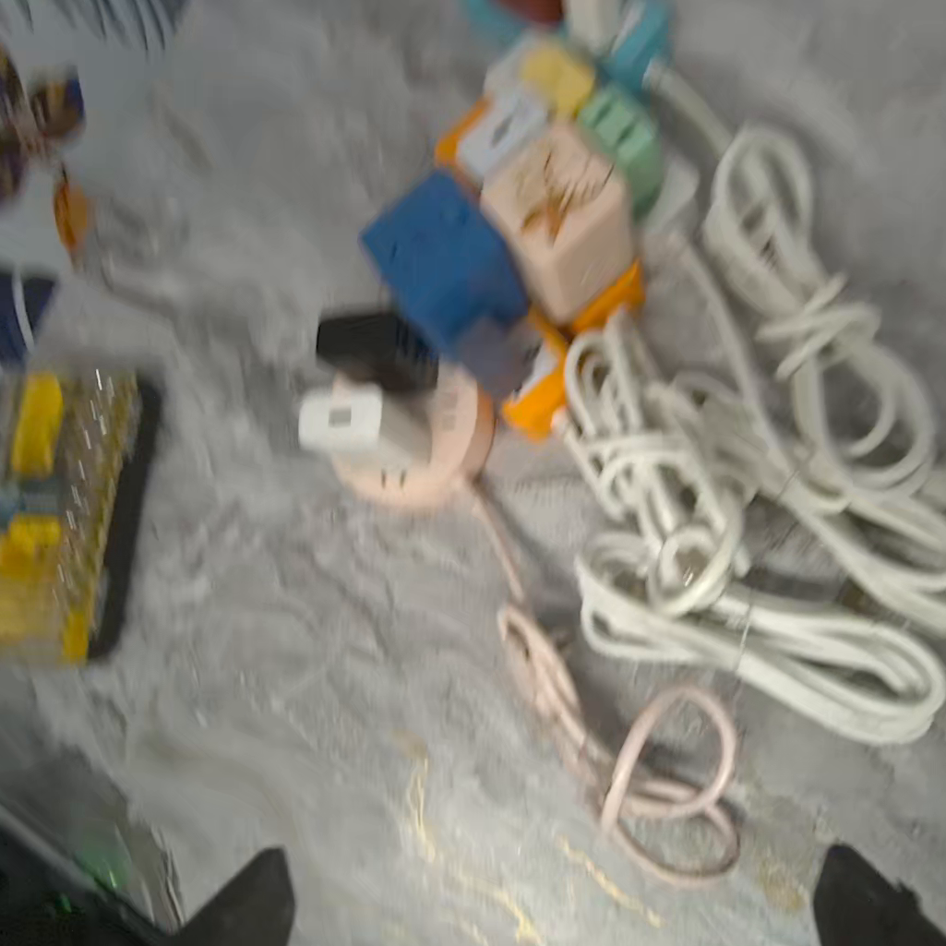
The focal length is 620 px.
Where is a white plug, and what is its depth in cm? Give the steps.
Location: (356, 423)
Edges: (298, 420), (428, 430)
Apparent span = √((428 - 298)² + (430 - 420)²) = 130 px
Physical span ≈ 7.1 cm
Depth = focal length × physical span / apparent span = 620 × 7.1 / 130 = 33.9 cm
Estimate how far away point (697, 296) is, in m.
0.373
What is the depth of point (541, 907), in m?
0.335
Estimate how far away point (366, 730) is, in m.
0.375
